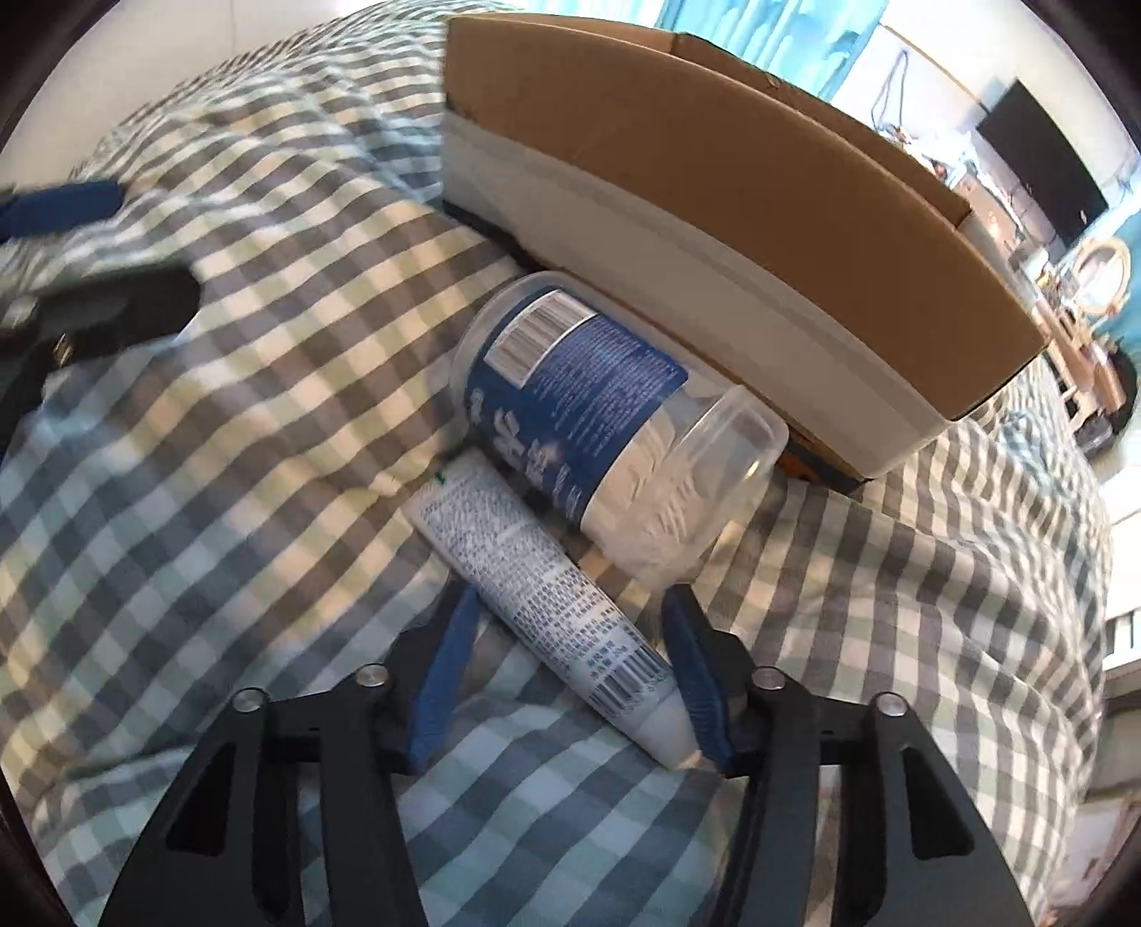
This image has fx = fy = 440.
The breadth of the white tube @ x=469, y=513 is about 0.9 inches.
